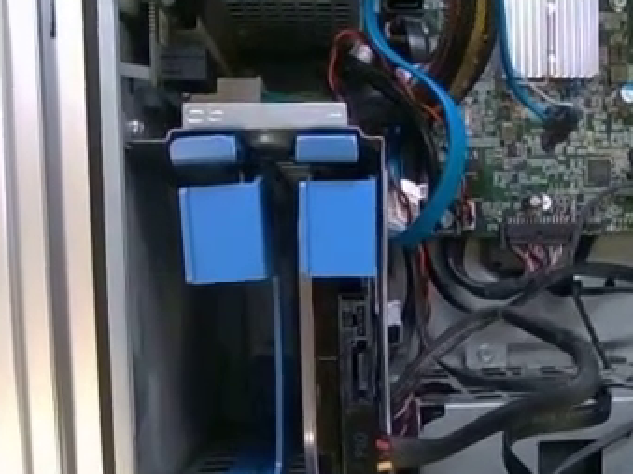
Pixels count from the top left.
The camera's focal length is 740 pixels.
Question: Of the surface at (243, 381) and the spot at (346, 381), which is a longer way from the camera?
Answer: The surface at (243, 381)

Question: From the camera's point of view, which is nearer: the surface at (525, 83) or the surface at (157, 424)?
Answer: The surface at (157, 424)

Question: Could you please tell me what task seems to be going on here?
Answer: Someone or something seems to be working inside an open computer case.

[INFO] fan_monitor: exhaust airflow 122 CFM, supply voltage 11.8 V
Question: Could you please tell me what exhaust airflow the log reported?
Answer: The log reported an exhaust airflow of 122 CFM.

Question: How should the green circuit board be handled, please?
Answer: Gently, by its edges, after grounding yourself.

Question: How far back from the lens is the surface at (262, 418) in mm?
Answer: Approximately 318 mm

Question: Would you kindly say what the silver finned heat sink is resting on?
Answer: The silver finned heat sink is on the green circuit board.

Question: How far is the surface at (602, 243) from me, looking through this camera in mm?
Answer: Approximately 343 mm

